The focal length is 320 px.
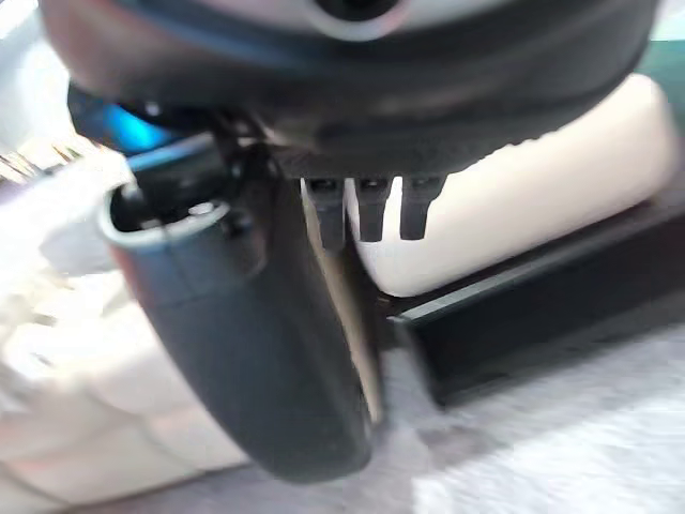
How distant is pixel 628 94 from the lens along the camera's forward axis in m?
0.317

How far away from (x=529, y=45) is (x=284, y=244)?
0.163 ft

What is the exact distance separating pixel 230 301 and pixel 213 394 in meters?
0.026

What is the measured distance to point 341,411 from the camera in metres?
0.087

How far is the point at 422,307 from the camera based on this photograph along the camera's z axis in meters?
0.419

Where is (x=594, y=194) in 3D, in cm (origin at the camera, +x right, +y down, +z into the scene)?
(28.4, -8.1, 35.6)

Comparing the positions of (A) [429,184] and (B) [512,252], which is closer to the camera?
(A) [429,184]

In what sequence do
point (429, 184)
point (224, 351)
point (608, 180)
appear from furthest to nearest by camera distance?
1. point (608, 180)
2. point (429, 184)
3. point (224, 351)

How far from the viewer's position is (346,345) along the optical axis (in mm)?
94

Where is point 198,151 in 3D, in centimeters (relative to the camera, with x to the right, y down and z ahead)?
(-2.2, -1.9, 5.2)

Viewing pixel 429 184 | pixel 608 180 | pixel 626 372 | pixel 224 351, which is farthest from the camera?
pixel 626 372

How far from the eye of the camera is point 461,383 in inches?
18.66

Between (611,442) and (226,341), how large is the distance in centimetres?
47.5

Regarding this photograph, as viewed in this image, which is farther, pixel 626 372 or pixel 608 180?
pixel 626 372

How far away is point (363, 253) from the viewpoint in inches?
16.20

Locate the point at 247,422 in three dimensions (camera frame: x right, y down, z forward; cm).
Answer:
(-2.2, 3.7, 7.8)

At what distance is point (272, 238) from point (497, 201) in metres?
0.364

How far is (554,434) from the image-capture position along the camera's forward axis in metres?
0.391

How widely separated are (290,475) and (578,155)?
1.319 feet

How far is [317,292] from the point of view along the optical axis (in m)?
0.077

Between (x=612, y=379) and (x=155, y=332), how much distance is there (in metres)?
0.523

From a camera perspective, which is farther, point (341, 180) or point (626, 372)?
point (626, 372)

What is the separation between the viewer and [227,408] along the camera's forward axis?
75mm
